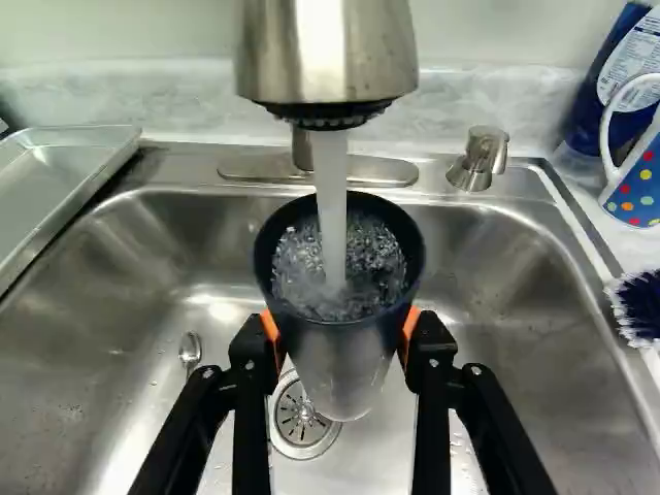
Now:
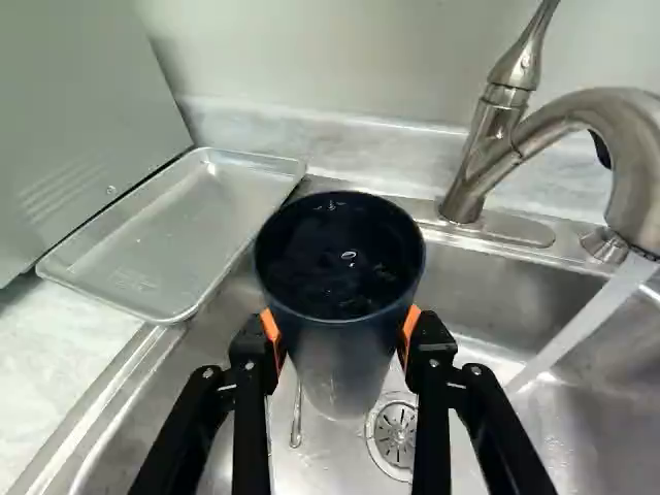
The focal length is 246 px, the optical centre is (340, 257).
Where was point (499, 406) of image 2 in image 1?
on the gripper
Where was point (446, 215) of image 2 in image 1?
[299, 164]
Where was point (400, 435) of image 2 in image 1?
[303, 412]
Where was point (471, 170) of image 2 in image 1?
hidden
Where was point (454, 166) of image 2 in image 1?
hidden
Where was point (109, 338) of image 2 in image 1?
out of view
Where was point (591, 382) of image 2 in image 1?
[483, 317]
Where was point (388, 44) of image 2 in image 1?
out of view
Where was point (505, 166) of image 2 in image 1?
hidden
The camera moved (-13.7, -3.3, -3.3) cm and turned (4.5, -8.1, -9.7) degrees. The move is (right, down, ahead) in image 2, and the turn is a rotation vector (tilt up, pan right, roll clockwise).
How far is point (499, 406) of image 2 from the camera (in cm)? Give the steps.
Same point in image 1: it moves with the camera, so can't triangulate
Depth by eye ~ 10.1 cm
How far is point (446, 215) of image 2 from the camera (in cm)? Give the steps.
Same point in image 1: (299, 164)
Lens distortion: small
Corrected for the turn = (299, 164) rotated by (-4.5, 8.1, 9.7) degrees = (349, 184)
Disparity in x = 349 - 446 = -97 px
Pixels from centre = 349 - 340 = 9 px
Depth = (focal length * move right - pixels from centre * move ahead) / disparity = (246 * (-13.7) - 9 * (-3.3)) / (-97) = (-3370.2 - (-29.7)) / (-97) = -3340.5 / (-97) = 34.4 cm
